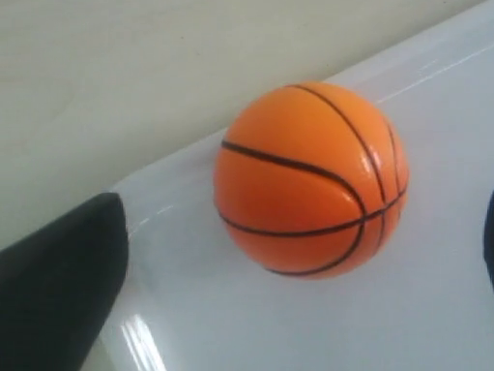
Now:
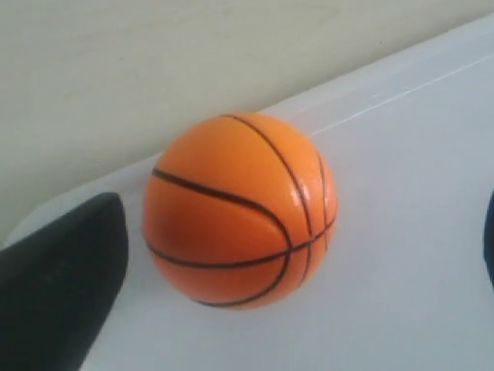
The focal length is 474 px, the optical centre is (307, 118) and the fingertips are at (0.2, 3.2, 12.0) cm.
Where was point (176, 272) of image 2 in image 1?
[248, 241]
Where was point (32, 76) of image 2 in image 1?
[98, 59]
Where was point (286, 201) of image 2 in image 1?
[357, 169]
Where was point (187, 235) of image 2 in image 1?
[258, 205]
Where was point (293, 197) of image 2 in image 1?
[364, 164]
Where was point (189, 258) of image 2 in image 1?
[261, 227]
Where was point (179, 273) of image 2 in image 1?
[251, 242]
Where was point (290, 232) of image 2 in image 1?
[363, 200]
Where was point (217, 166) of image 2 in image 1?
[286, 135]
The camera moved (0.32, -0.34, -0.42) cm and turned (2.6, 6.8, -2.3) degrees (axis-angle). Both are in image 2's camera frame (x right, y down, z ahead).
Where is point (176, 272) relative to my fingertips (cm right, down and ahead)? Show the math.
Same point in image 1: (248, 241)
Lens distortion: small
Without the rotation = (248, 241) rotated by (-2.6, -6.8, 2.3) degrees = (183, 264)
Shift in y = 264 − 272 = -8 px, too small to triangulate
Estimated depth ≈ 12.8 cm
Right of the camera = (x − centre x) × depth ÷ focal length = (176 − 307) × 12.8 ÷ 474 = -3.5 cm
Down from the camera = (y − centre y) × depth ÷ focal length = (272 − 118) × 12.8 ÷ 474 = 4.2 cm
Offset = (right, down, depth) − fingertips = (-3.5, 4.2, 12.8) − (0.2, 3.2, 12.0) = (-3.7, 1.0, 0.8) cm
Would the fingertips close on that exact spot? maybe
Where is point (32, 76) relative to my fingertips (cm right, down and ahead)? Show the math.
Same point in image 1: (98, 59)
Lens distortion: small
Without the rotation = (98, 59) rotated by (-2.6, -6.8, 2.3) degrees = (30, 68)
Shift in y = 68 − 76 = -8 px, too small to triangulate
Estimated depth ≈ 17.6 cm
Right of the camera = (x − centre x) × depth ÷ focal length = (32 − 307) × 17.6 ÷ 474 = -10.2 cm
Down from the camera = (y − centre y) × depth ÷ focal length = (76 − 118) × 17.6 ÷ 474 = -1.6 cm
Offset = (right, down, depth) − fingertips = (-10.2, -1.6, 17.6) − (0.2, 3.2, 12.0) = (-10.4, -4.8, 5.6) cm
Would the fingertips close on that exact spot? no
